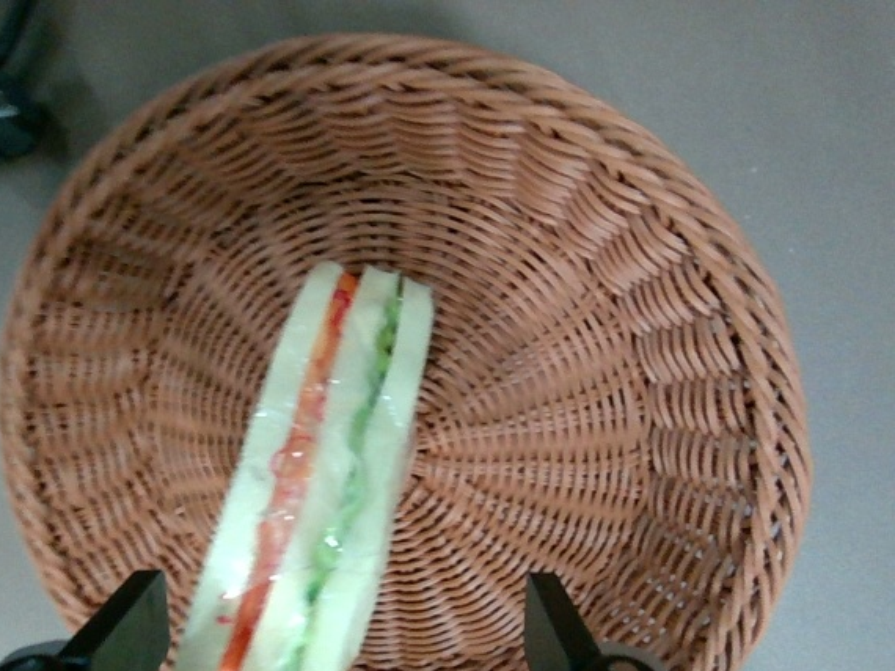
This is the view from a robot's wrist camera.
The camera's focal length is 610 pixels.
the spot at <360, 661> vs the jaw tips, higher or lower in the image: Lower.
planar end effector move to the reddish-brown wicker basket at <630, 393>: Right 10 cm; up 4 cm.
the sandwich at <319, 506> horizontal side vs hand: Left.
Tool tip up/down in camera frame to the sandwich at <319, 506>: Up.
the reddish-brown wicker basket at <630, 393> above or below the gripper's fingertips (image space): Above.
